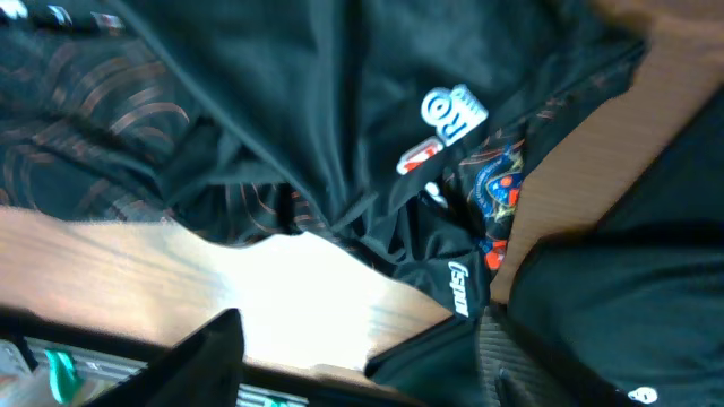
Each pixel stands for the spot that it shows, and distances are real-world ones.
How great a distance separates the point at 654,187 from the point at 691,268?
0.079 m

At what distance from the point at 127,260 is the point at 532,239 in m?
0.335

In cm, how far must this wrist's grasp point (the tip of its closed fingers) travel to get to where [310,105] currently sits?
13.4

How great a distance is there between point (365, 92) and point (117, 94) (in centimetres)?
15.2

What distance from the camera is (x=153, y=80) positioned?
212 millimetres

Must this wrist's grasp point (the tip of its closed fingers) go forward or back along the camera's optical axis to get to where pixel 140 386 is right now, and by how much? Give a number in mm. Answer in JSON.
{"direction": "back", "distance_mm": 36}

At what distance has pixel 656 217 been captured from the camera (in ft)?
0.770

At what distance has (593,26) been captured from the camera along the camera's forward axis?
17.7 centimetres

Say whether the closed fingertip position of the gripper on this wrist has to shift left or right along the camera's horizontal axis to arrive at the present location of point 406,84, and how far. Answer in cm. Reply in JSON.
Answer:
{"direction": "right", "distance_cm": 2.5}

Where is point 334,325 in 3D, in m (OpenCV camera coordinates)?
(-0.022, 0.114, 0.340)

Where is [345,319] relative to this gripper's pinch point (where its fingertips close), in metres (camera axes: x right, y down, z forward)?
(-0.012, 0.072, 0.239)

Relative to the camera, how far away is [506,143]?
0.682 ft

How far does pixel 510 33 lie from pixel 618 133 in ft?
0.311

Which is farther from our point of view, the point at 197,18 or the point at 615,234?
the point at 615,234

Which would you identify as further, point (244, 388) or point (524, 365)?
point (244, 388)

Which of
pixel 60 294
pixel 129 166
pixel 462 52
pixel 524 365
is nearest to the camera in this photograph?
pixel 524 365

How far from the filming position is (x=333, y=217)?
0.712ft

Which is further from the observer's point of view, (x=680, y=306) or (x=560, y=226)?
(x=680, y=306)

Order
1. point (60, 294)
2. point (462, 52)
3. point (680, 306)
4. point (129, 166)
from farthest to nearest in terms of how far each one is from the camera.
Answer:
point (60, 294) → point (680, 306) → point (129, 166) → point (462, 52)

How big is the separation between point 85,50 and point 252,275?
195mm

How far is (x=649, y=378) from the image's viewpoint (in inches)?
13.03

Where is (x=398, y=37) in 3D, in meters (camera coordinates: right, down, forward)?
(0.020, -0.082, 0.183)

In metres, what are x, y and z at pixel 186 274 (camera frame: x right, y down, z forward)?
(-0.152, 0.064, 0.323)

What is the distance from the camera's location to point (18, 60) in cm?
22.0

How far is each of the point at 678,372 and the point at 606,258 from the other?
171mm

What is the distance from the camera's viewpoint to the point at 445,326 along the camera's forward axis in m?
0.317

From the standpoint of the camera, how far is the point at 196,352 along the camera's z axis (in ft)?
0.230
